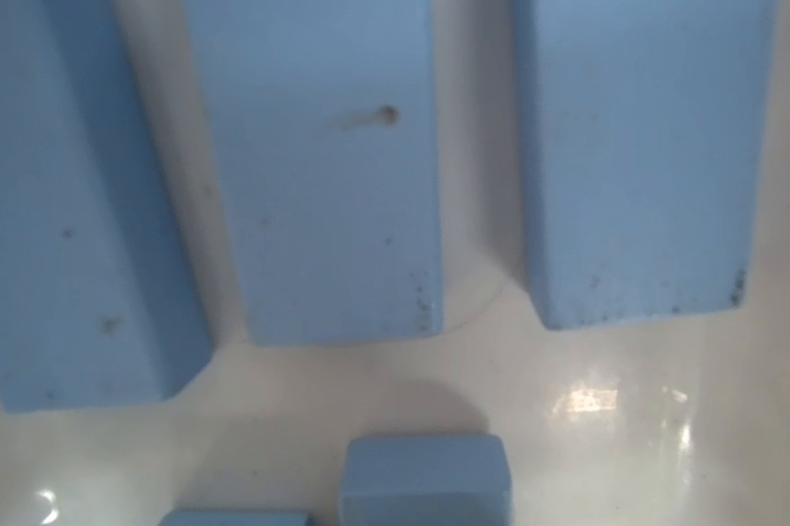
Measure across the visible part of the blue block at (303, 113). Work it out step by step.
Real size ~ 2.8 cm
Opposite edges: (208, 119), (434, 106)
Size in pixels = sqrt((434 - 208)**2 + (119 - 106)**2) = 226 px
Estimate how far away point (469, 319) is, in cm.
8.0
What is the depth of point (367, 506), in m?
0.075
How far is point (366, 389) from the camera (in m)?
0.085
